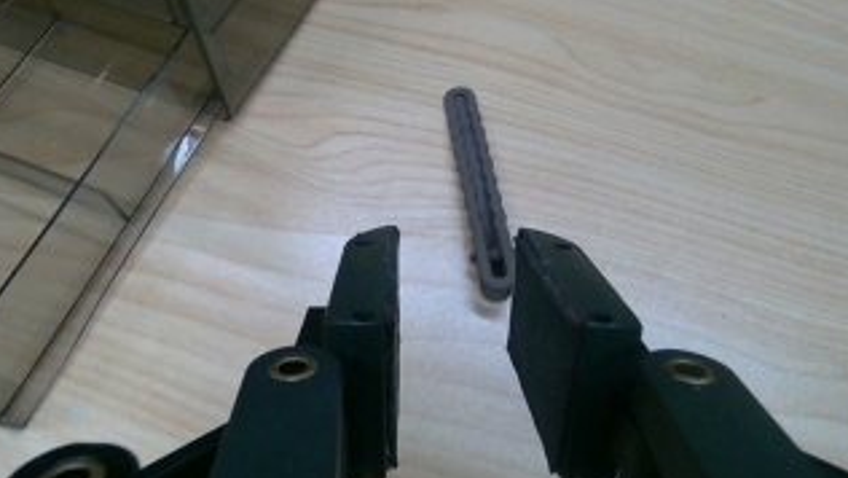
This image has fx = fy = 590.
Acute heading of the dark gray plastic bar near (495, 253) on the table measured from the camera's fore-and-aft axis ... 10°
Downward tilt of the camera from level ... 63°
